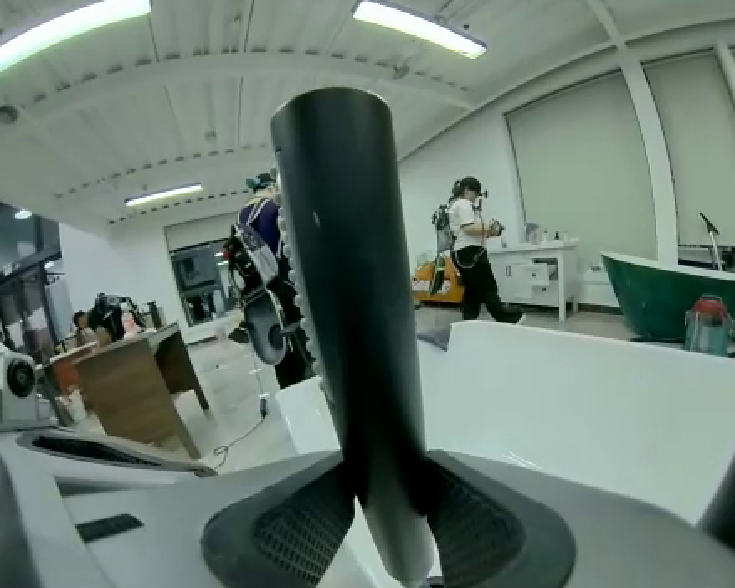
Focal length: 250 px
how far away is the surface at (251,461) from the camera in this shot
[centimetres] 115.6
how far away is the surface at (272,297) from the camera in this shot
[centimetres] 146.4
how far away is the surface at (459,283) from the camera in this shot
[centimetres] 318.9
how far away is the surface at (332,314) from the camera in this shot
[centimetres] 6.4
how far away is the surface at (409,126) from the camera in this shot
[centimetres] 370.0
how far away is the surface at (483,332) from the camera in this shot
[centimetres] 82.5
